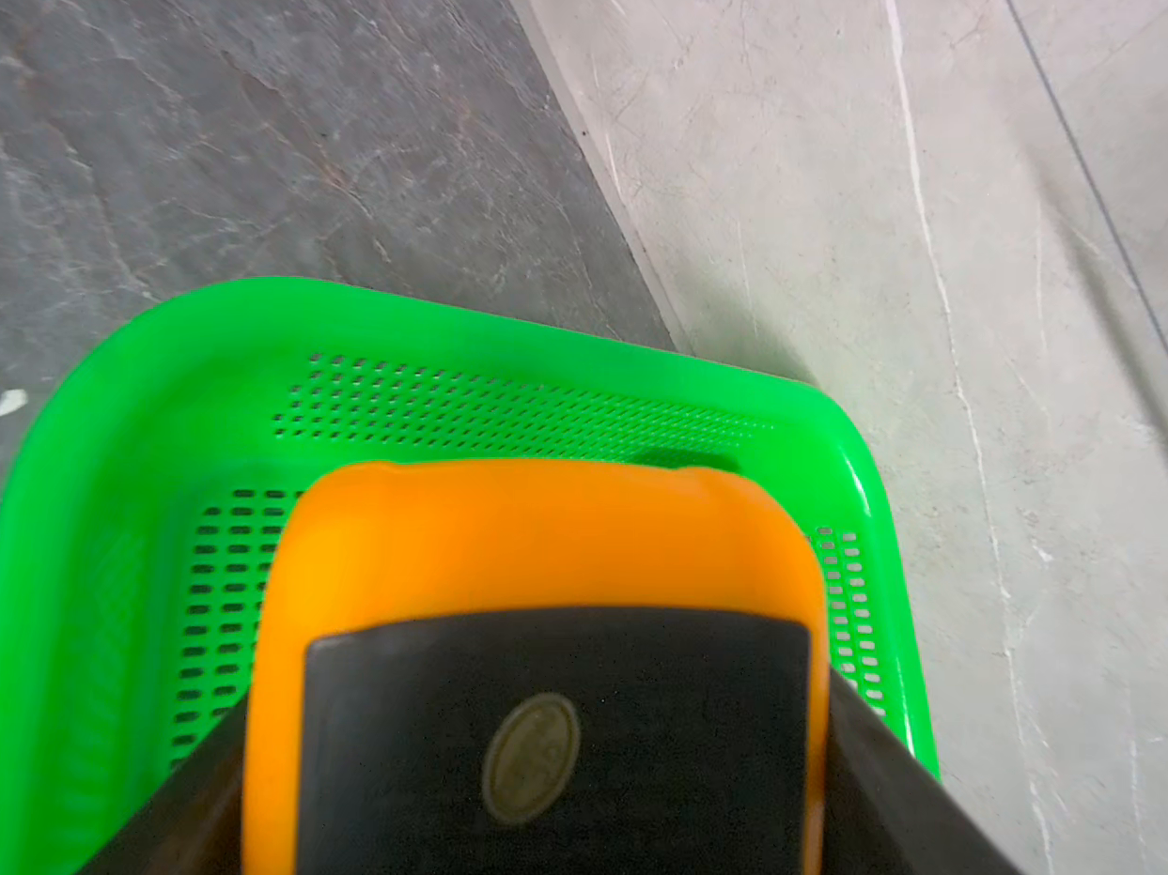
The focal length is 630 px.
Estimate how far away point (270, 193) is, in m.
0.30
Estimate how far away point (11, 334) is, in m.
0.23
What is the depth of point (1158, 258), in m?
0.28
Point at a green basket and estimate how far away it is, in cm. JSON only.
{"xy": [265, 382], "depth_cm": 20.7}
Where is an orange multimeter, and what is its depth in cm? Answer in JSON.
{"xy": [535, 745], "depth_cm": 6.2}
